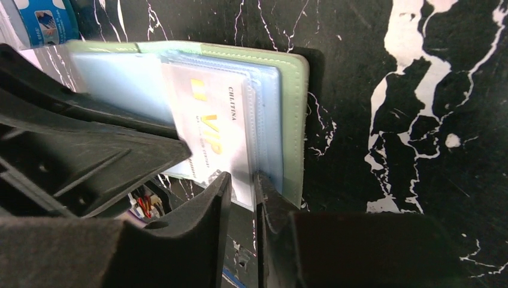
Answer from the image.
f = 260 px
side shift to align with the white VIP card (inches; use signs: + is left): 0.7
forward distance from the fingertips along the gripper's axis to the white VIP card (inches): 1.1
